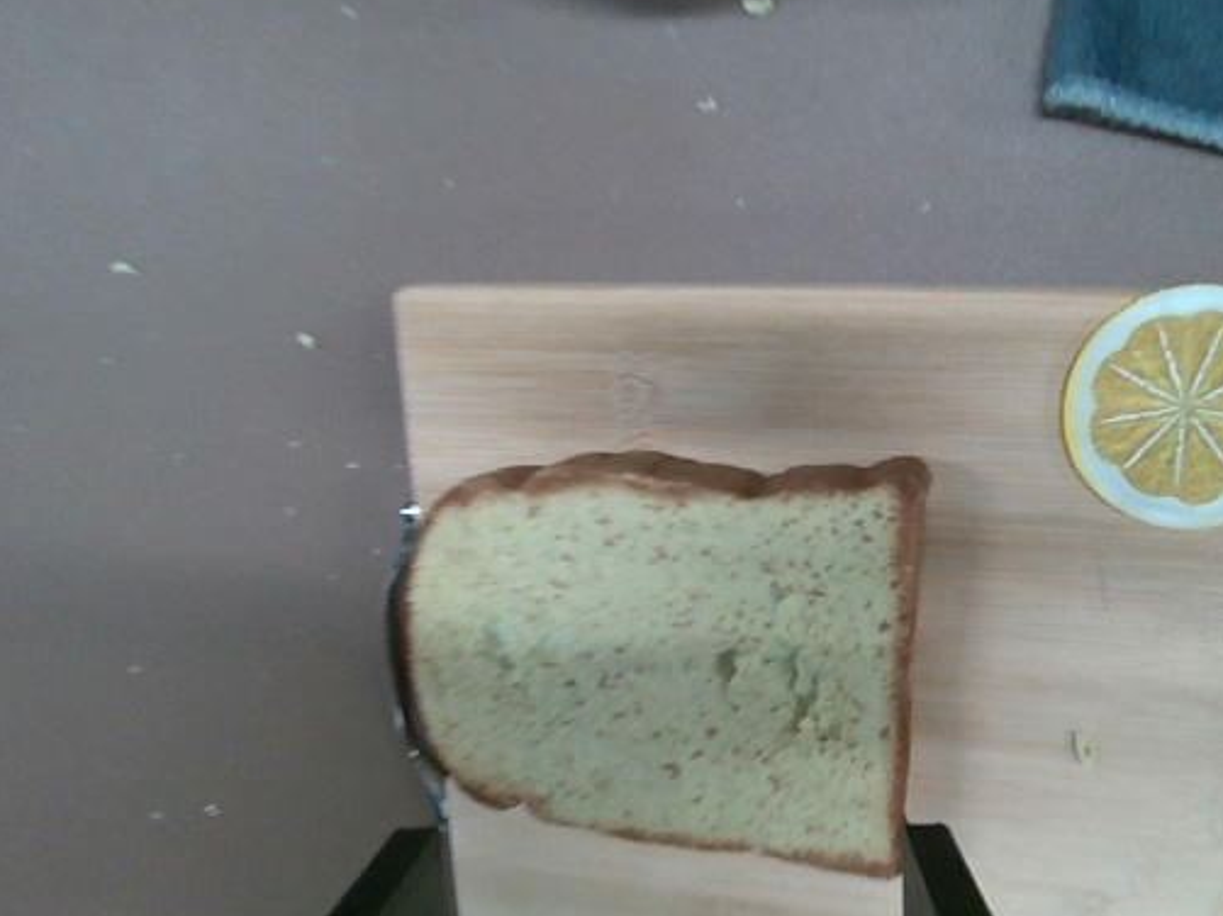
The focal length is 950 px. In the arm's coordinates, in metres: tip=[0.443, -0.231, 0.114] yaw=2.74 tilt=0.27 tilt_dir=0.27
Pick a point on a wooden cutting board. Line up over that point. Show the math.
Wooden cutting board: pixel (1075, 622)
Spot straight below the gripper: (765, 641)
Offset right in the picture ≈ 0.080 m
Offset up in the picture ≈ 0.006 m
Picture right, in the arm's axes = (cos(yaw), sin(yaw)) = (cos(2.74), sin(2.74)) = (-0.920, 0.391)
Picture up, in the arm's axes = (-sin(yaw), cos(yaw)) = (-0.391, -0.920)
Move = offset right × picture right + offset up × picture up = 0.080 × (-0.920, 0.391) + 0.006 × (-0.391, -0.920) = (-0.076, 0.026) m
Goal = tip + move = (0.443, -0.231) + (-0.076, 0.026) = (0.367, -0.205) m
Length of the move = √((-0.076)² + 0.026²) = 0.080 m
Lined up before moving (within 0.02 m)? 0.080 ≥ 0.02, so no
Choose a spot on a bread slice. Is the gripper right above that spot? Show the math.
Bread slice: pixel (659, 641)
Spot straight below the gripper: (765, 641)
Offset right in the picture ≈ -0.029 m
Offset up in the picture ≈ -0.003 m
Picture right, in the arm's axes = (cos(yaw), sin(yaw)) = (cos(2.74), sin(2.74)) = (-0.920, 0.391)
Picture up, in the arm's axes = (-sin(yaw), cos(yaw)) = (-0.391, -0.920)
Move = offset right × picture right + offset up × picture up = -0.029 × (-0.920, 0.391) + (-0.003) × (-0.391, -0.920) = (0.028, -0.009) m
Goal = tip + move = (0.443, -0.231) + (0.028, -0.009) = (0.471, -0.240) m
Length of the move = √(0.028² + (-0.009)²) = 0.029 m
Lined up (within 0.02 m)? 0.029 ≥ 0.02, so no
